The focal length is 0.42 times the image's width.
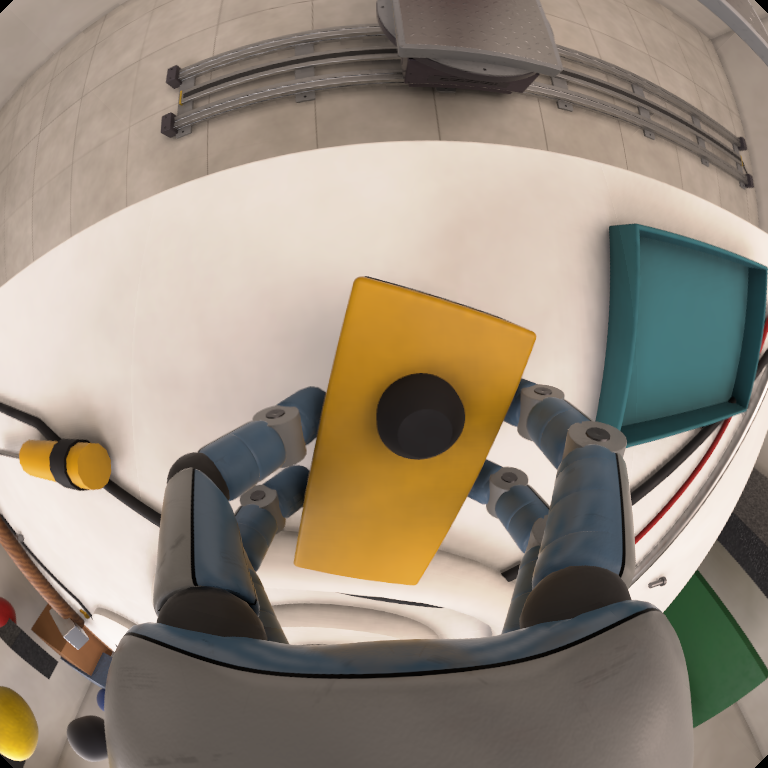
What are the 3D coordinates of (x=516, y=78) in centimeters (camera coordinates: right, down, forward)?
(32.2, -74.3, 48.1)

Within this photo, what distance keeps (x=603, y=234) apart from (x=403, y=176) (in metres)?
0.132

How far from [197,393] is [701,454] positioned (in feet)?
1.576

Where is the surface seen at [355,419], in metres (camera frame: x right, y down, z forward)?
(-0.009, 0.012, 0.105)

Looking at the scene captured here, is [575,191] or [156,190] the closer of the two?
[575,191]

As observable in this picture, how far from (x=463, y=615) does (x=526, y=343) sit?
0.329 m

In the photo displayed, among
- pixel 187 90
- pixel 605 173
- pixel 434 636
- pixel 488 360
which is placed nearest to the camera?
pixel 488 360

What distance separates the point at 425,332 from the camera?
0.096 meters

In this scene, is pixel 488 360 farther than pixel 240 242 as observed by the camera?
No

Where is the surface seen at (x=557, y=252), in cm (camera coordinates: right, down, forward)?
(10.4, -7.9, 16.3)

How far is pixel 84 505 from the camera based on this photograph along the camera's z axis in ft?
0.759

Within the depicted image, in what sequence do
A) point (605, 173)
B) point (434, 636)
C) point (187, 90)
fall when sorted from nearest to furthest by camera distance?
point (605, 173) → point (434, 636) → point (187, 90)

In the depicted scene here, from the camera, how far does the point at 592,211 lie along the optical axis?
153mm

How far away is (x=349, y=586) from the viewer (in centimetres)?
20.3

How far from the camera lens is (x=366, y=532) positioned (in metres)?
0.123

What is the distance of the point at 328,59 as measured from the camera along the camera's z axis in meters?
0.596

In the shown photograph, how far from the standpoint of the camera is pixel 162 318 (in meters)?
0.171

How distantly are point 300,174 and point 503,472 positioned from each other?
0.180 meters

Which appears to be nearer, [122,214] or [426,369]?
[426,369]

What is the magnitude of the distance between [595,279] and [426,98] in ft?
3.028

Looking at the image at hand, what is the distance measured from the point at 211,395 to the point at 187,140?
1.060 m

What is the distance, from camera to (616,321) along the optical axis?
0.167 metres

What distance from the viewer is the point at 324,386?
18.9 cm
